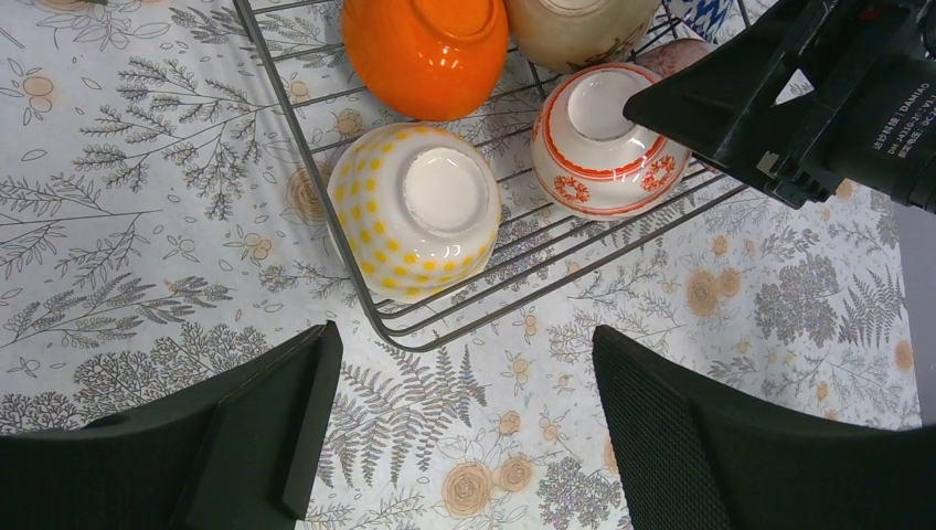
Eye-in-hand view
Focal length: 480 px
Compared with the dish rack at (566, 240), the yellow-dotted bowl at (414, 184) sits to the left in the photo.
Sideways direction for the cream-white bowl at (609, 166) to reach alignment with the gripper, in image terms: left.
